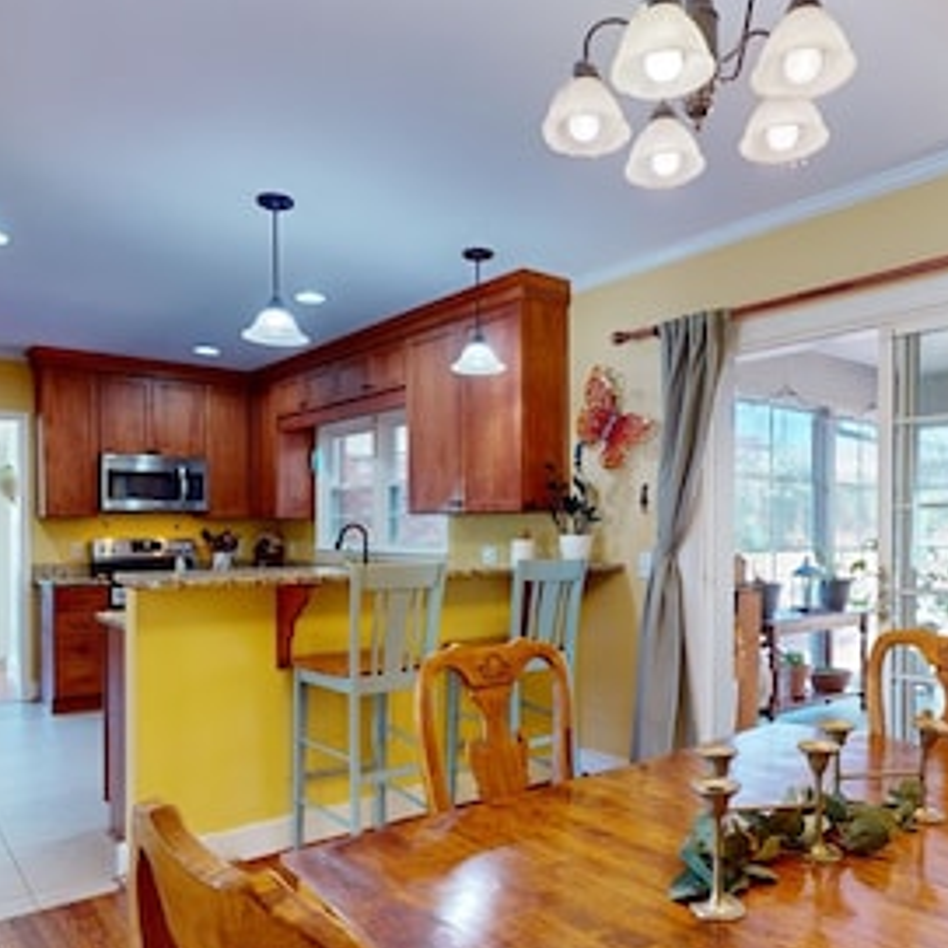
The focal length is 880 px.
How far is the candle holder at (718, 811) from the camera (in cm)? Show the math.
Endpoints: (718, 777), (718, 923)
Actual span ≈ 18.8 cm
Span in pixels = 923 - 777 = 146 px
Distance = focal length · actual span / span in pixels = 880 · 18.8 / 146 = 113.3 cm
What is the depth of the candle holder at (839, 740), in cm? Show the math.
Endpoints: (843, 717), (831, 791)
Actual span ≈ 12.9 cm
Span in pixels = √((843 - 831)² + (791 - 717)²) = 75 px
Distance = focal length · actual span / span in pixels = 880 · 12.9 / 75 = 151.4 cm
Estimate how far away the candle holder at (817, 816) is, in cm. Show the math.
Endpoints: (819, 737), (822, 862)
Actual span ≈ 19.1 cm
Span in pixels = √((822 - 819)² + (862 - 737)²) = 125 px
Distance = focal length · actual span / span in pixels = 880 · 19.1 / 125 = 134.5 cm
